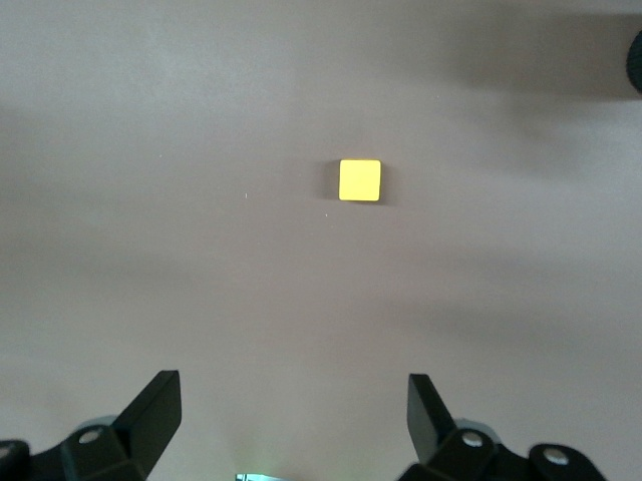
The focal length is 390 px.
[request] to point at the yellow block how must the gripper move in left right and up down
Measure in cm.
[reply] Right: 5.8 cm, up: 10.5 cm.
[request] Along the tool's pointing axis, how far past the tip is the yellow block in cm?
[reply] 32.5 cm.
